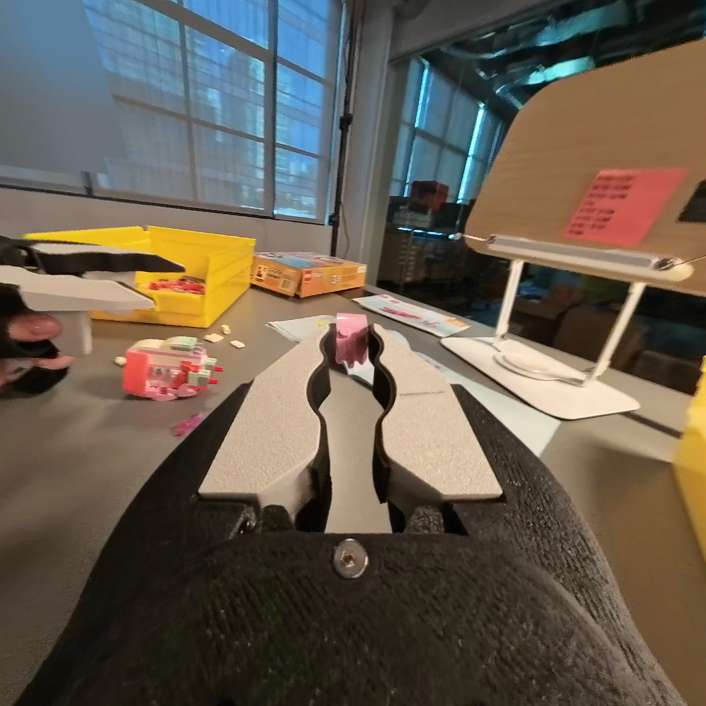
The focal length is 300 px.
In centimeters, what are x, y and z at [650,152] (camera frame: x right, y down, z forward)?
(31.6, -21.3, 31.5)

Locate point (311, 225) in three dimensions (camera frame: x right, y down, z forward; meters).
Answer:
(-0.503, -1.531, 3.571)

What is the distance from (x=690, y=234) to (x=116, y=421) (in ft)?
1.764

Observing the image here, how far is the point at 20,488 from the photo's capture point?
0.175 m

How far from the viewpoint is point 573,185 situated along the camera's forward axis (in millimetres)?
367

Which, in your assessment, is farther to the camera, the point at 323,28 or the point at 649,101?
the point at 323,28

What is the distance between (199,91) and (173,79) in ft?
0.633

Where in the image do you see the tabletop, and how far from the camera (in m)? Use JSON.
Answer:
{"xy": [95, 439], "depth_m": 0.215}

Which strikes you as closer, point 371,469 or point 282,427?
point 282,427

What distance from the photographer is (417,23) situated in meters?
2.780

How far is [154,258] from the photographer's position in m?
0.246

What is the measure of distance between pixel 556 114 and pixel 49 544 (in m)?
0.645

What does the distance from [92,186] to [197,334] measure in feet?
9.498

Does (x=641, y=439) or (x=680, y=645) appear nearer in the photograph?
(x=680, y=645)

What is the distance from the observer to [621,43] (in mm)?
2927

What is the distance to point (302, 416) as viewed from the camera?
0.083m

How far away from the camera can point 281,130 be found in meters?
3.040

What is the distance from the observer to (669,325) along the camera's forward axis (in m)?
3.045
